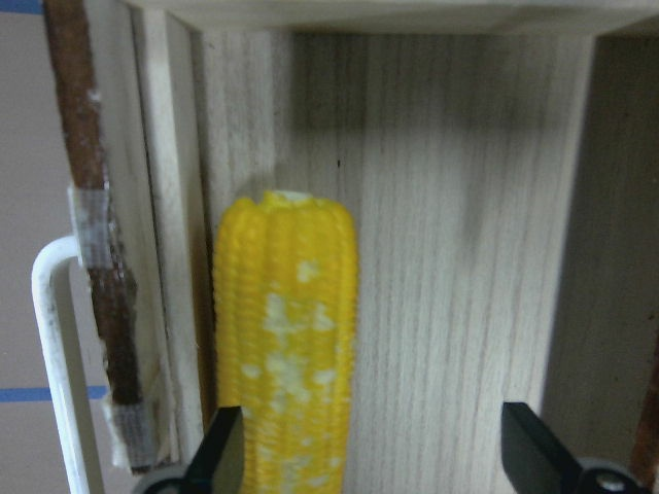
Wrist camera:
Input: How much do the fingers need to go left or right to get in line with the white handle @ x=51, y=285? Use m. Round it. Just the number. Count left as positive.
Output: +0.11
